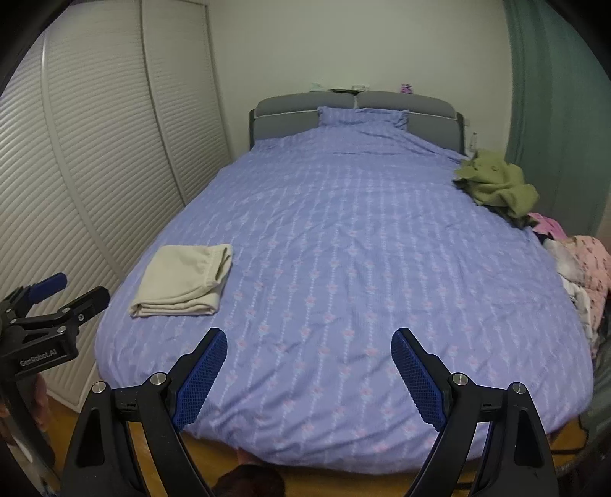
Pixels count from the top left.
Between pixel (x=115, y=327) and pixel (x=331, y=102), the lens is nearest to pixel (x=115, y=327).
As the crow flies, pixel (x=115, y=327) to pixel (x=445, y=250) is one hundred eight centimetres.
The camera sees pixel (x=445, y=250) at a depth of sixty-five centimetres.
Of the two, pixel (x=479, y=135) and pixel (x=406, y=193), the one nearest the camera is pixel (x=406, y=193).
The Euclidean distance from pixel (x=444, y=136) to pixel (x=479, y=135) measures sixty-four centimetres.
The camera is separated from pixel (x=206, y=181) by two hundred centimetres.
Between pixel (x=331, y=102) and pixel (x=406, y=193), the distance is one hundred twenty-eight centimetres.
